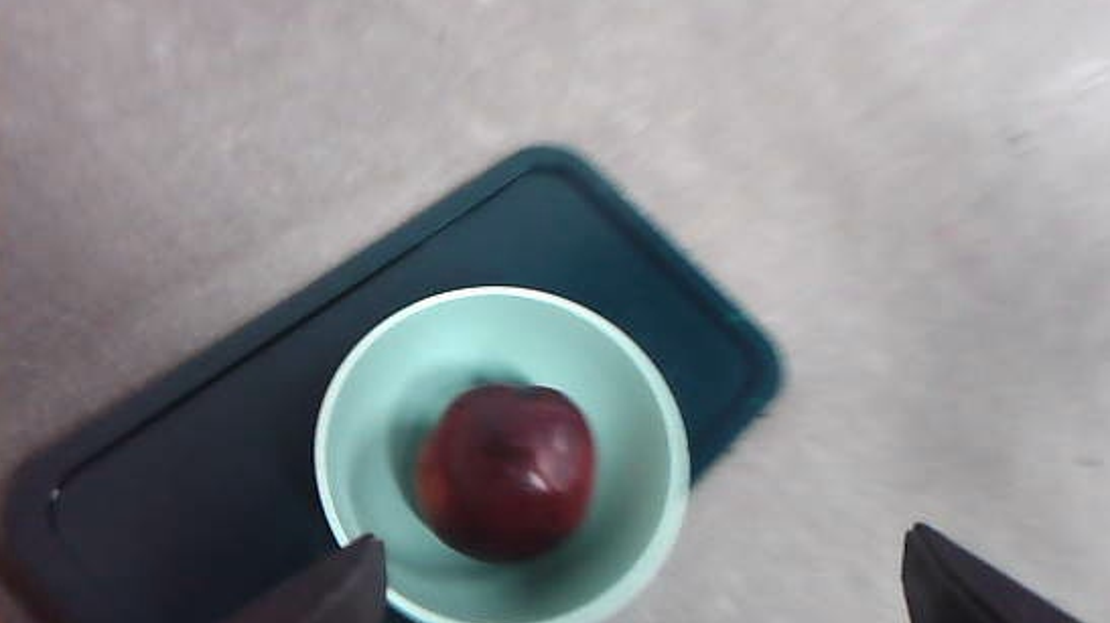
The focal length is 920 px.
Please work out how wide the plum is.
62 mm

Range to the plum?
304 mm

